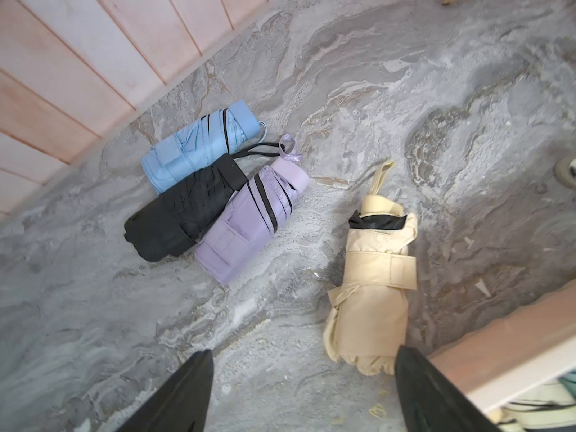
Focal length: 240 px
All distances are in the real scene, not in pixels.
| spatial distance the spot at column 185, row 130 to the spot at column 180, row 271 | 170 mm |
| the spot at column 224, row 380 distance from the spot at column 76, row 179 | 350 mm |
| direct distance the spot at column 293, row 97–the spot at column 221, row 260 | 235 mm |
| the spot at column 113, row 130 z distance from camera | 395 mm |
| distance to the spot at column 185, row 130 minus distance to the spot at column 221, row 260 | 57 mm |
| depth reading for the spot at column 76, row 179 | 386 mm |
